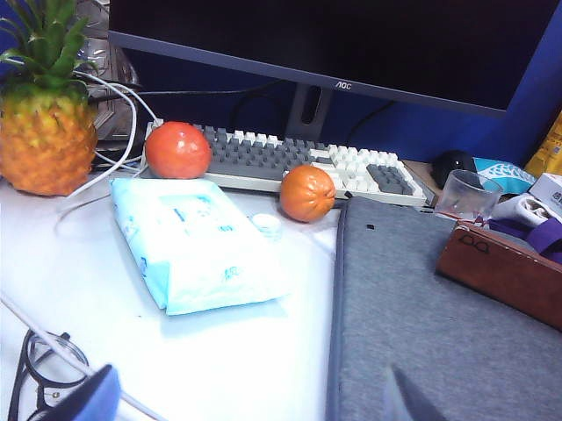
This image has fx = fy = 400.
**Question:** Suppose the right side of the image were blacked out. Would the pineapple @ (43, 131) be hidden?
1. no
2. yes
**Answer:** 1

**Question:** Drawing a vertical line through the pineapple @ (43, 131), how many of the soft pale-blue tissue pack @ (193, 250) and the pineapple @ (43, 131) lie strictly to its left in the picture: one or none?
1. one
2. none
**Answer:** 2

